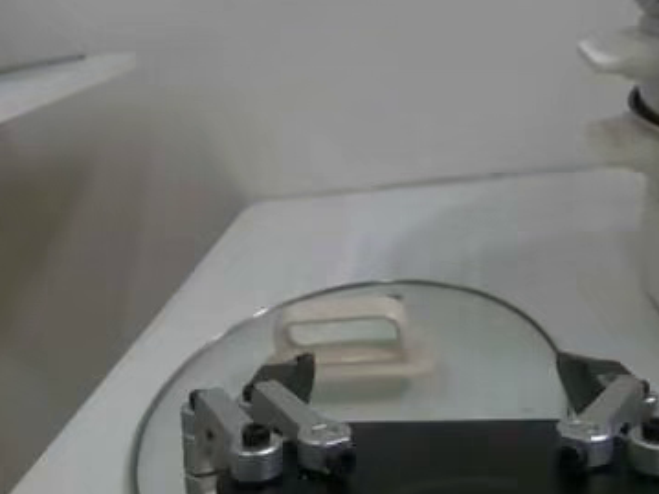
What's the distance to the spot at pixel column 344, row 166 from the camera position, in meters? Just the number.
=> 0.761
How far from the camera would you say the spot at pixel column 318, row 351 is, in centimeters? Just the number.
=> 39.9
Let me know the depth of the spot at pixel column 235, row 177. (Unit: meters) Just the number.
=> 0.796
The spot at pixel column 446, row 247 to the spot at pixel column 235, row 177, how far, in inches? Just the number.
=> 13.0
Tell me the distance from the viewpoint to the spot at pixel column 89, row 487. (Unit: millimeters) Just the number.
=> 386
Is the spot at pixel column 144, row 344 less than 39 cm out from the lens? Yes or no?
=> No
